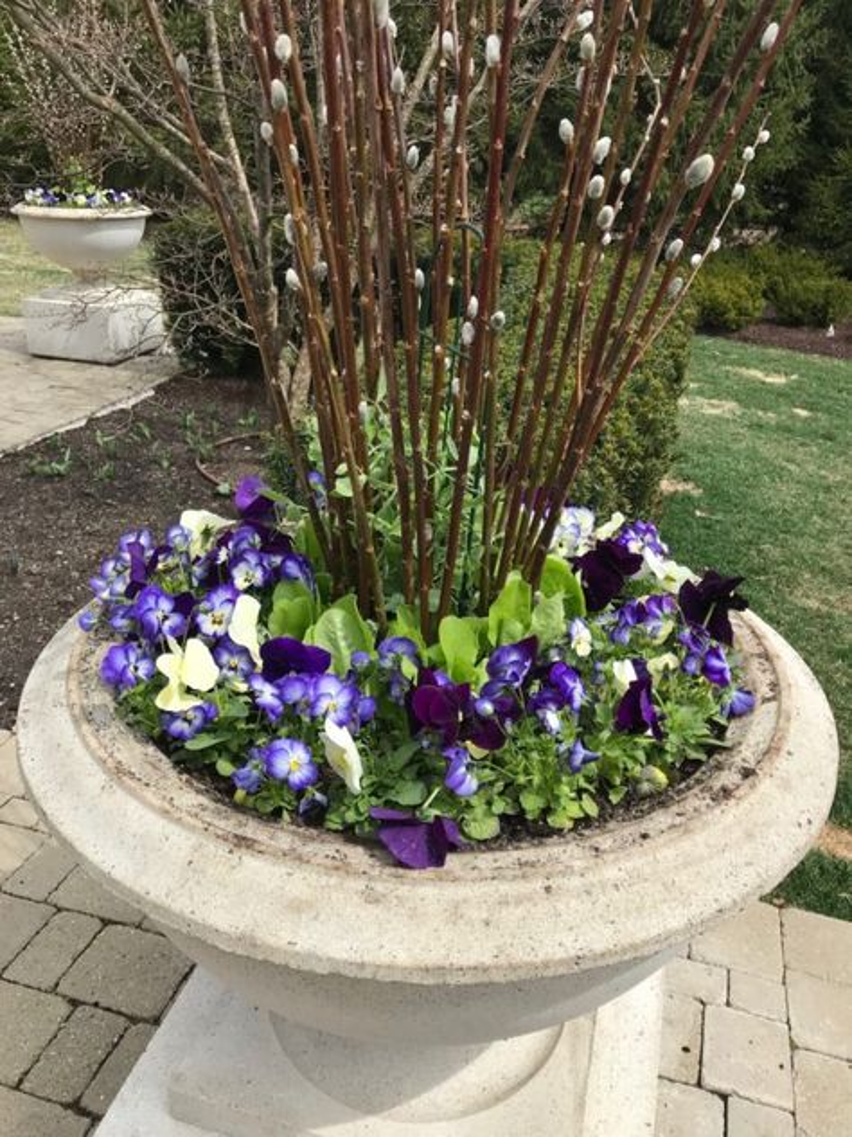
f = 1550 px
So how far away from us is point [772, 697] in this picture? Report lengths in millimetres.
Somewhere near 1756mm.
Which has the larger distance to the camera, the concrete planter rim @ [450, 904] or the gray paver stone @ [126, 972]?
The gray paver stone is the farther one.
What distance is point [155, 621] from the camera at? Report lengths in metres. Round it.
That's 1.73m.
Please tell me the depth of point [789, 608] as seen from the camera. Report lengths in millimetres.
Close to 3156mm.
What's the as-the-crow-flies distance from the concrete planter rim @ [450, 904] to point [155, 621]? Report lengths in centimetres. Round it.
Looks like 47cm.
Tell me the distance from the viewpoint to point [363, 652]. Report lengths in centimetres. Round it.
Its depth is about 168cm.
